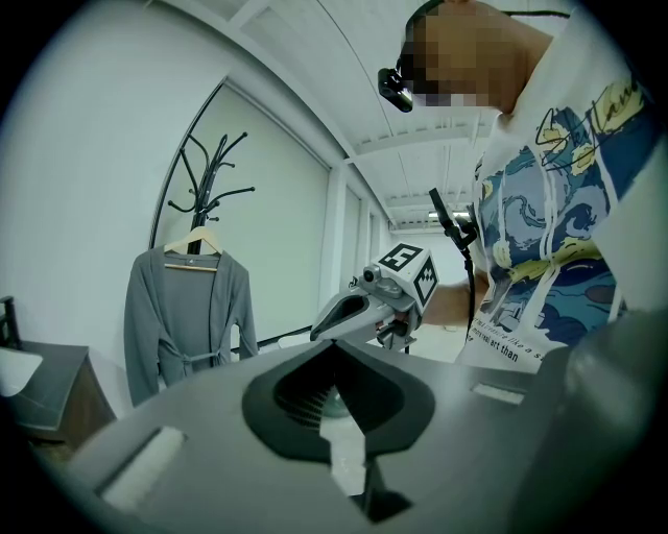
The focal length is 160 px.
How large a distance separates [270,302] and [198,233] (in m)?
0.964

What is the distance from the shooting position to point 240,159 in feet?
3.128

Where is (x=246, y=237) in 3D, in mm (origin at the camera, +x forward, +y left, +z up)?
(1091, 660, 205)

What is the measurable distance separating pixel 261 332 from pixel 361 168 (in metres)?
2.257

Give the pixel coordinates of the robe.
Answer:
(184,312)

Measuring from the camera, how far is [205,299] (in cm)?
46.8

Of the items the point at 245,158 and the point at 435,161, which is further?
the point at 435,161

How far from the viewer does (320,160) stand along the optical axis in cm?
170.9

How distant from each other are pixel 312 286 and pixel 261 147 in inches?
57.38

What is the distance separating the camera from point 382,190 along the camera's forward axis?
2664 millimetres

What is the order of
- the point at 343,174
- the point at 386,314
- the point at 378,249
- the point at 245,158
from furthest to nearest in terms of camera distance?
the point at 378,249 > the point at 343,174 > the point at 245,158 > the point at 386,314

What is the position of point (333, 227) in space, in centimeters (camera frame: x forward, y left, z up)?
(180.5, 1.2, 42.7)

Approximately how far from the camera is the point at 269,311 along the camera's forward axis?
1.299 metres

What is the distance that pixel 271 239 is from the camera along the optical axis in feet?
4.214

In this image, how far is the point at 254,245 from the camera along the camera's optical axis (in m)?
1.149

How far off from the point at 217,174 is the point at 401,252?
1.246 meters

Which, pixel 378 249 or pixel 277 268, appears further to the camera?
pixel 378 249

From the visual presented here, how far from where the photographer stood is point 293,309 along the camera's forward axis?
154.0 centimetres
